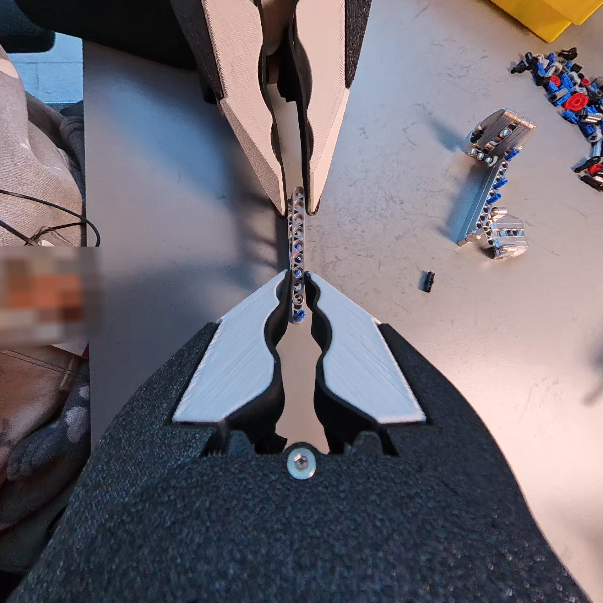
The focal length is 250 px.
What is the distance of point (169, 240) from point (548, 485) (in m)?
0.31

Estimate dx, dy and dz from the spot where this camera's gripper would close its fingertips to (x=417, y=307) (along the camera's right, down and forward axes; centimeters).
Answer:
(8.7, 1.9, 3.8)

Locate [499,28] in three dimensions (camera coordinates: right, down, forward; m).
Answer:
(0.206, -0.285, 0.264)

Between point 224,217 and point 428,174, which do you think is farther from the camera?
point 428,174

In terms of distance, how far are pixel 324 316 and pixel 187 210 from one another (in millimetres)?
142

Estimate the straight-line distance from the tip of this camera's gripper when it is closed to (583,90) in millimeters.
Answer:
357

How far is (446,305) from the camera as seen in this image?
0.19 m

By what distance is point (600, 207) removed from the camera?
233 mm

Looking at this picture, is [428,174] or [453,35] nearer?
[428,174]

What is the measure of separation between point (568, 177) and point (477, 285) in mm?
153

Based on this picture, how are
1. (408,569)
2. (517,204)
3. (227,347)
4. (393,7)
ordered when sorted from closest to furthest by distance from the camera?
(408,569)
(227,347)
(517,204)
(393,7)

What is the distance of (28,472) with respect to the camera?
147mm

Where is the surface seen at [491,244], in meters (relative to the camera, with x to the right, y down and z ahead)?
(0.153, -0.046, 0.203)

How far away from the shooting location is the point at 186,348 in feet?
0.28

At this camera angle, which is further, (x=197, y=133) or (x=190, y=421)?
(x=197, y=133)

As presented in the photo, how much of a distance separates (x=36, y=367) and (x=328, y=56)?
0.24 m

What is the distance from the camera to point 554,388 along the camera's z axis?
0.19 m

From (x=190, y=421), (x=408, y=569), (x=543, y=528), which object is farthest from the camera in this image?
(x=543, y=528)

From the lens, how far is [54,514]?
0.18 meters

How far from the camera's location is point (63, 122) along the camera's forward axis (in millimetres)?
207

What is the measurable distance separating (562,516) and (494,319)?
0.14 meters

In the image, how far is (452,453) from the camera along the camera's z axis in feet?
0.19

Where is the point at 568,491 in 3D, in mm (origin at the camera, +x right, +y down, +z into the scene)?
(187, 133, 177)

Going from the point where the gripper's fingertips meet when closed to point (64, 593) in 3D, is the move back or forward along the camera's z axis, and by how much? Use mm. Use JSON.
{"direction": "back", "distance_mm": 116}

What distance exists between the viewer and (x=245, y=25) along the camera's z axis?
0.12 metres

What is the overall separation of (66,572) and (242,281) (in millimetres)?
148

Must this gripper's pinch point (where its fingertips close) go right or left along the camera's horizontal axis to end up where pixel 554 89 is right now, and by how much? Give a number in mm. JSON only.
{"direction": "right", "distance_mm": 250}
